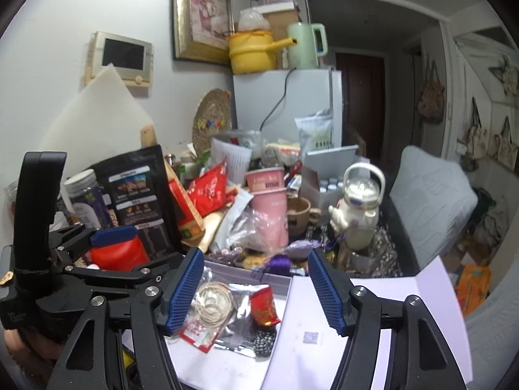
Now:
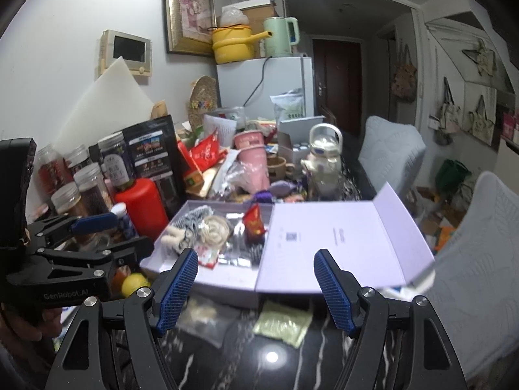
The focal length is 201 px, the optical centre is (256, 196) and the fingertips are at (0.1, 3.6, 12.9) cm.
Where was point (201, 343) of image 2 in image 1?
out of view
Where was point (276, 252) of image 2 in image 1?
[289, 360]
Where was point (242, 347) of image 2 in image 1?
out of view
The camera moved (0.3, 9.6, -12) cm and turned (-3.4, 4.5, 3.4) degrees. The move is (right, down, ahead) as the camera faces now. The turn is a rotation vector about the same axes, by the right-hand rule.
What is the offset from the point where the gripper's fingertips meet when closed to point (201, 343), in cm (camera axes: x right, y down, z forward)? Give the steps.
In image 1: out of view, so can't triangulate
Depth by eye ≈ 24.2 cm
Right of the camera ≈ -8.5 cm
Down from the camera ≈ 22.6 cm
From the fingertips = (right, down, depth) − fingertips = (-8.5, 22.6, 24.2) − (0.1, 3.6, 12.9) = (-8.6, 19.0, 11.3) cm
Between the fingers? no
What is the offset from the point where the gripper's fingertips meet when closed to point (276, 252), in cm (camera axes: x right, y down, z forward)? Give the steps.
In image 1: (289, 360)
Lens distortion: too large to triangulate
Depth by eye ≈ 31.9 cm
Right of the camera ≈ 3.4 cm
Down from the camera ≈ 9.2 cm
From the fingertips = (right, down, depth) − fingertips = (3.4, 9.2, 31.9) − (0.1, 3.6, 12.9) = (3.3, 5.6, 19.0) cm
Between the fingers? no
